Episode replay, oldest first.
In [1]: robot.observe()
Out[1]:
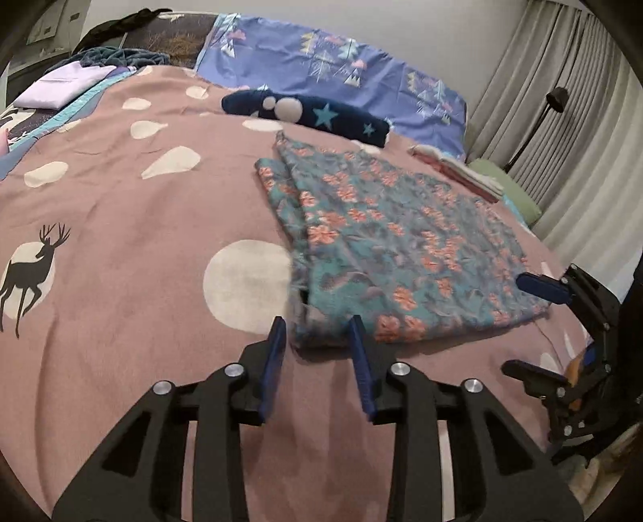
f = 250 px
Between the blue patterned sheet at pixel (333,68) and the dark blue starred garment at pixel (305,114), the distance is 74.2 centimetres.
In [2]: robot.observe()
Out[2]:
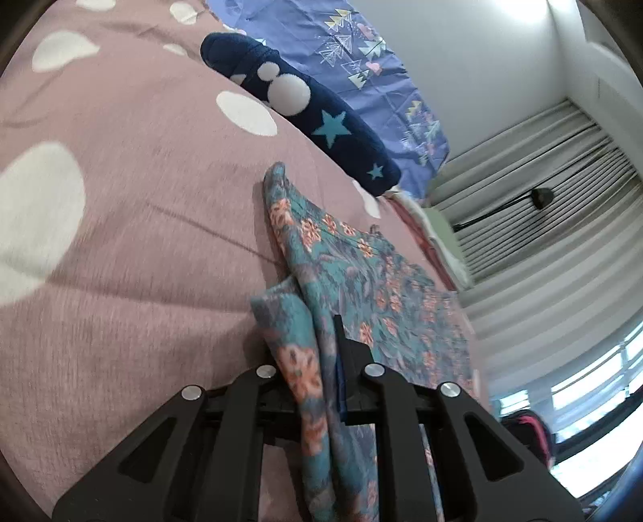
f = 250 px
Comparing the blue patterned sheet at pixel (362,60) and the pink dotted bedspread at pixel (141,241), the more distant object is the blue patterned sheet.
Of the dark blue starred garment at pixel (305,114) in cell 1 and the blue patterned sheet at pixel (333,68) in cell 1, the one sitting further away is the blue patterned sheet.
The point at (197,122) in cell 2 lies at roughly 14.1 centimetres from the camera.
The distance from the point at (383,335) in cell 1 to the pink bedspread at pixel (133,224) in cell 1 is 18.7 centimetres.
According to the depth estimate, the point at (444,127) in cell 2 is 117.9 centimetres from the camera.
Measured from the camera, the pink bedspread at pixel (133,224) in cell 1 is 14.4 centimetres away.
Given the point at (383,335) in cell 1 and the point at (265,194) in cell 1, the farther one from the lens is the point at (265,194) in cell 1.
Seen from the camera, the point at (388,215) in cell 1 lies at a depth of 24.4 centimetres.
